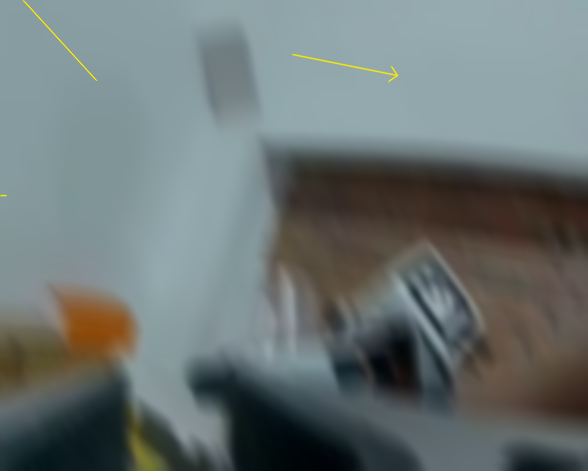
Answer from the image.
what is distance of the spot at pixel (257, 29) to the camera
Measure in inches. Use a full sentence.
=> The camera sees the spot at pixel (257, 29) at a depth of 29.4 inches.
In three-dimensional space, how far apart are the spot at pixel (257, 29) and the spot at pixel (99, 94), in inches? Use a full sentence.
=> A string stretched from the spot at pixel (257, 29) to the spot at pixel (99, 94) would measure 17.5 inches.
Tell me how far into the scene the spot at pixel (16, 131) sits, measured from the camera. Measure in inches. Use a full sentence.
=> The camera sees the spot at pixel (16, 131) at a depth of 14.9 inches.
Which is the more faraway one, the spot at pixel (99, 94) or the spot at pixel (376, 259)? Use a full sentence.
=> Of the spot at pixel (99, 94) and the spot at pixel (376, 259), the more remote from the camera is the spot at pixel (376, 259).
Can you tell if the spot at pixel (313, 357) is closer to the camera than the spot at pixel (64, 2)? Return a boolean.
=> true
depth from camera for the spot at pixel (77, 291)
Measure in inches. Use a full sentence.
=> From the viewpoint of this photo, the spot at pixel (77, 291) is 21.1 inches away.
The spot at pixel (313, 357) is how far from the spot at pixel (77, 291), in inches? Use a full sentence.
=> In the real scene, the spot at pixel (77, 291) and the spot at pixel (313, 357) are separated by 22.0 inches, point to point.
